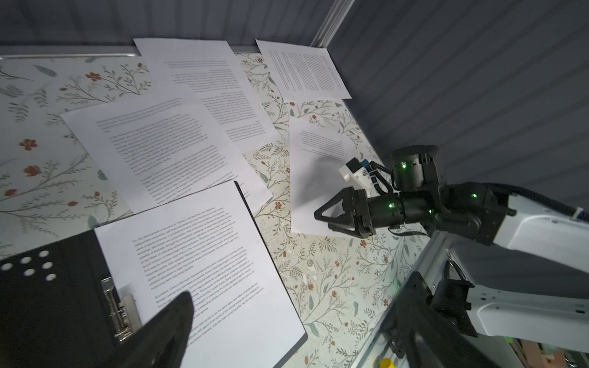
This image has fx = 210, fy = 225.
depth to the spot at x=130, y=317 - 10.2 inches
camera depth of the spot at x=267, y=160 - 18.6 inches
the spot at x=462, y=216 depth value - 11.7 inches
Euclidean distance the spot at x=97, y=348 to the spot at x=266, y=323 - 8.6 inches
relative depth the spot at x=372, y=231 wrt the spot at x=97, y=348 - 4.8 inches
farther from camera (the spot at x=266, y=323 vs the spot at x=236, y=38) - the spot at x=236, y=38
